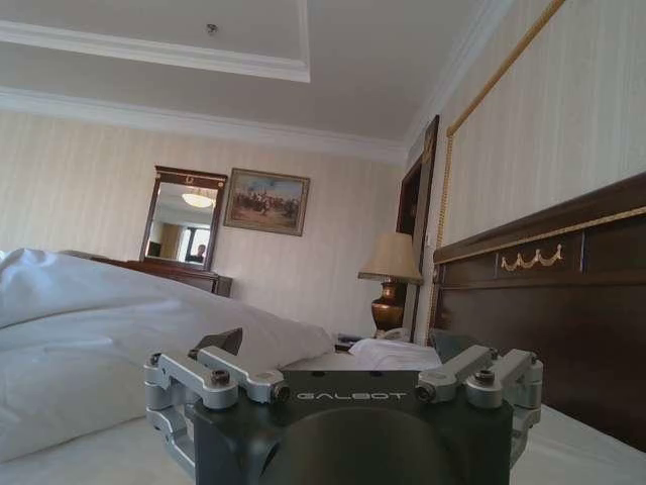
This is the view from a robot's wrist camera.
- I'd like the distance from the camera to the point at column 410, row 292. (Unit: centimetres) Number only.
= 284.1
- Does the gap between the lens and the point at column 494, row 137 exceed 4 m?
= No
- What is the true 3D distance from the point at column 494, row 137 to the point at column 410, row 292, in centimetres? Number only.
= 138.0
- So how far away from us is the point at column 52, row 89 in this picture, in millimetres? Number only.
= 3869
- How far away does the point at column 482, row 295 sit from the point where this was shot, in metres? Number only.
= 1.507
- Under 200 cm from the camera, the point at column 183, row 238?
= No
